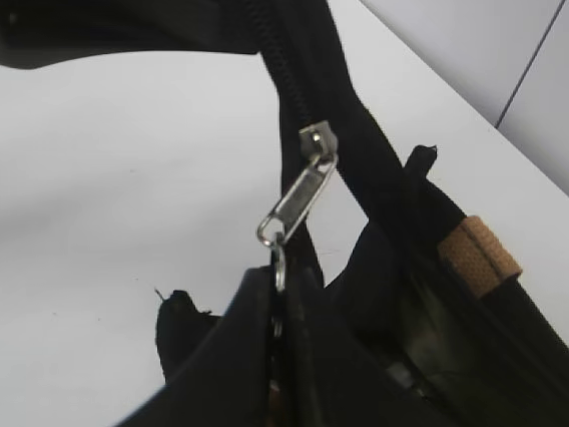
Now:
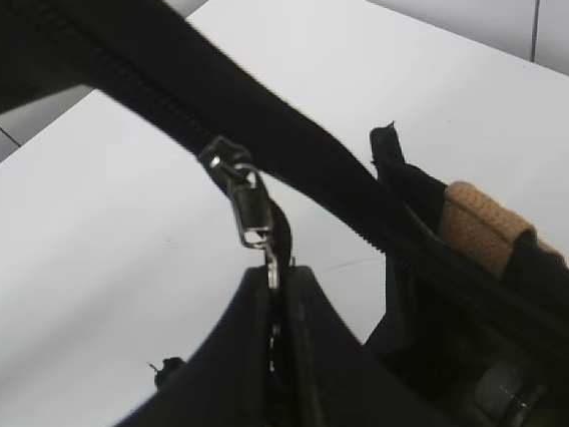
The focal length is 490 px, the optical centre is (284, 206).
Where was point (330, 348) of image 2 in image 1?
on the gripper
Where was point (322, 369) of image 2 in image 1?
on the gripper
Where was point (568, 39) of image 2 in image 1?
[532, 122]
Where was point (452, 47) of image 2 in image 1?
[438, 91]
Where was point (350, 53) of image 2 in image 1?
[350, 60]
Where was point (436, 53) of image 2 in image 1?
[424, 91]
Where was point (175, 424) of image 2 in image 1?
on the gripper
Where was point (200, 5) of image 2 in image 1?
out of view
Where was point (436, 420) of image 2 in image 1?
on the gripper
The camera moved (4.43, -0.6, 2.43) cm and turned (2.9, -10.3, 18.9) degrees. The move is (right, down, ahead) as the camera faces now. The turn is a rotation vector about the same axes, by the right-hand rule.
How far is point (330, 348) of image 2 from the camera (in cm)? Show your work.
In image 1: it moves with the camera, so can't triangulate
Depth: about 8.3 cm
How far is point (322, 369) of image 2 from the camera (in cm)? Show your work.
In image 1: it moves with the camera, so can't triangulate
Depth: about 7.7 cm
